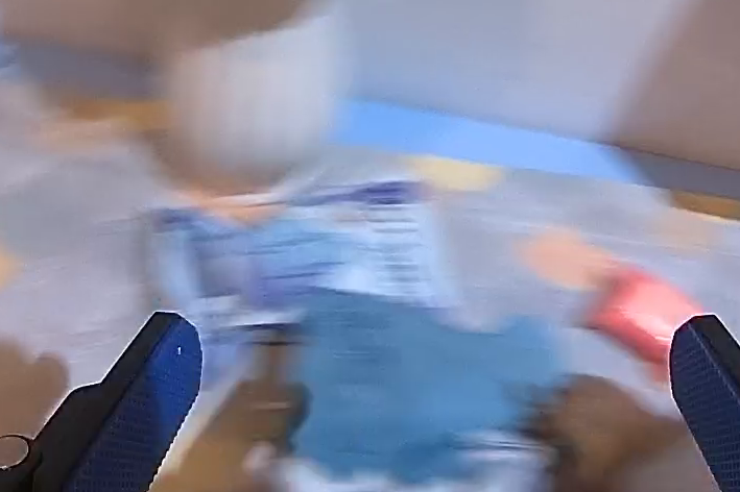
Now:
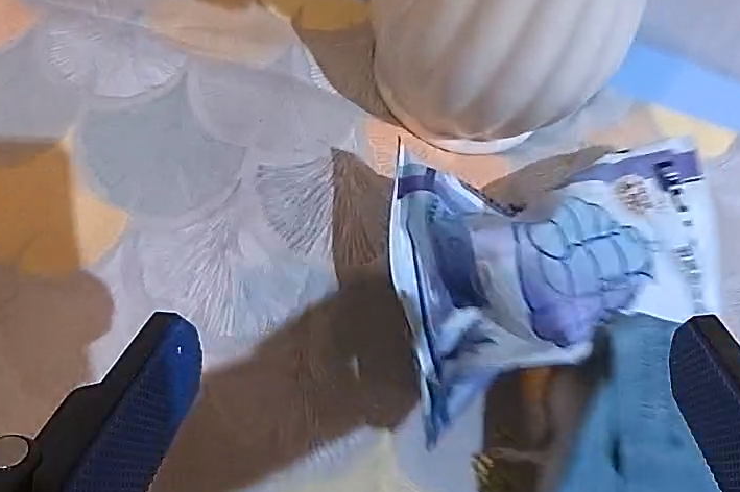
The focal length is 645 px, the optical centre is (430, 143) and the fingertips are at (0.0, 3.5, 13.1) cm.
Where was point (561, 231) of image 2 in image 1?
[267, 241]
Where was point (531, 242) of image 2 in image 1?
[249, 249]
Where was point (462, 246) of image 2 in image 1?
[213, 261]
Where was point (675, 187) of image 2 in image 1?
[393, 206]
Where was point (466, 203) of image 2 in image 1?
[217, 231]
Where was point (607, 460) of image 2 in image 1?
[330, 406]
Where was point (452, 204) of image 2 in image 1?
[204, 234]
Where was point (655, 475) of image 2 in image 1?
[370, 416]
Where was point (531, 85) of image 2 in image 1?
[270, 148]
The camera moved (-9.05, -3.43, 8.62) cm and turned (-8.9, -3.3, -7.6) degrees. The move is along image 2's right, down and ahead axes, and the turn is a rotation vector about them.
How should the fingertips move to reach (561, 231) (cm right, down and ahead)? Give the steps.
Match in image 1: (267, 241)
Lens distortion: small
Corrected for the turn = (267, 241) rotated by (8.9, 3.3, 7.6) degrees = (303, 120)
Parallax in x = 303 - 561 = -258 px
Pixels from centre = 303 - 430 = -127 px
Depth = (focal length × move right - pixels from centre × move ahead) / parallax = (645 × (-9.05) - (-127) × 8.62) / (-258) = (-5837.25 - (-1094.74)) / (-258) = -4742.51 / (-258) = 18.4 cm
Right of the camera = (x - centre x) × depth / focal length = (561 - 430) × 18.4 / 645 = 3.7 cm
Down from the camera = (y - centre y) × depth / focal length = (231 - 143) × 18.4 / 645 = 2.5 cm
Offset = (right, down, depth) - fingertips = (3.7, 2.5, 18.4) - (0.0, 3.5, 13.1) = (3.7, -1.0, 5.3) cm
Between the fingers? no
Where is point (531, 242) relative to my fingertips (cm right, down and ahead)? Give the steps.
Match in image 1: (249, 249)
Lens distortion: small
Corrected for the turn = (249, 249) rotated by (8.9, 3.3, 7.6) degrees = (285, 126)
Parallax in x = 285 - 531 = -246 px
Pixels from centre = 285 - 430 = -145 px
Depth = (focal length × move right - pixels from centre × move ahead) / parallax = (645 × (-9.05) - (-145) × 8.62) / (-246) = (-5837.25 - (-1249.9)) / (-246) = -4587.35 / (-246) = 18.6 cm
Right of the camera = (x - centre x) × depth / focal length = (531 - 430) × 18.6 / 645 = 2.9 cm
Down from the camera = (y - centre y) × depth / focal length = (242 - 143) × 18.6 / 645 = 2.9 cm
Offset = (right, down, depth) - fingertips = (2.9, 2.9, 18.6) - (0.0, 3.5, 13.1) = (2.9, -0.6, 5.5) cm
Between the fingers? no
